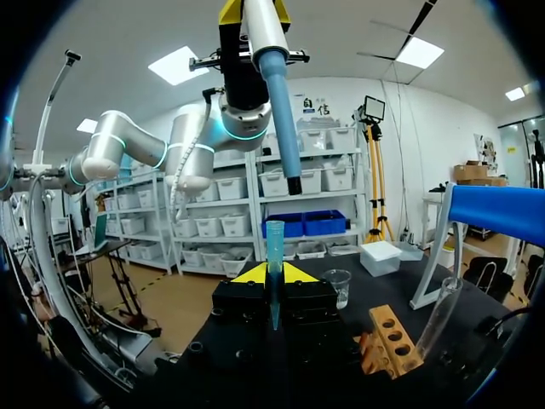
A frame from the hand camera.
Query: Measure the straight-line distance from the surface at <320, 113> to the surface at <133, 273>.
Result: 365 cm
Query: Tell me which of the surface at <360, 135> and the surface at <320, 113> sits nearer to the lens.
Result: I'd say the surface at <360, 135>.
Query: Does the gap between the lens and the surface at <316, 159> exceed 100 cm? (yes/no)
Result: Yes.
Query: How long would a straight line from the surface at <363, 66> to the surface at <316, 159> be?
Result: Roughly 159 cm in a straight line.
Query: What's the camera depth reading for the surface at <326, 200>?
Result: The surface at <326, 200> sits about 229 cm away.
Query: Report the depth value at the surface at <133, 273>.
Result: The surface at <133, 273> sits about 194 cm away.
Query: how far apart the surface at <360, 135> and the surface at <287, 244>
Result: Straight line: 151 cm.
